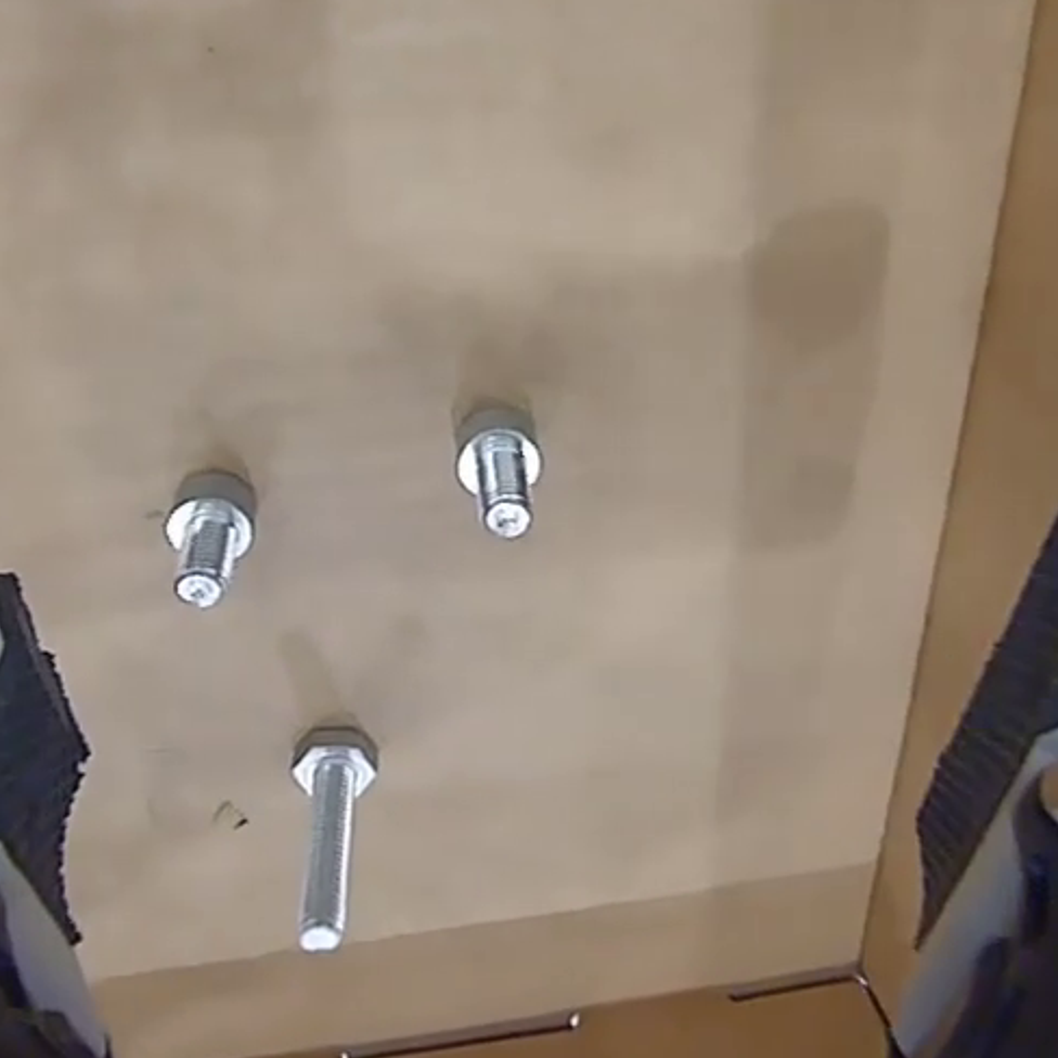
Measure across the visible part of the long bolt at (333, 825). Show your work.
Physical size ~ 3.8 cm
Opposite edges: (333, 727), (333, 950)
Apparent size = 950 - 727 = 223 px
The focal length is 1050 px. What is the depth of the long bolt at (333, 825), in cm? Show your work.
Distance = focal length * physical size / apparent size = 1050 * 3.8 / 223 = 17.9 cm
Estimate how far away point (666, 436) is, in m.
0.162
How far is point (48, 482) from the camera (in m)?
0.153
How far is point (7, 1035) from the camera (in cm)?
7.0
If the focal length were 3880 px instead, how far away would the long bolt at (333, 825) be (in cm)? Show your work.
Distance = focal length * physical size / apparent size = 3880 * 3.8 / 223 = 66.1 cm
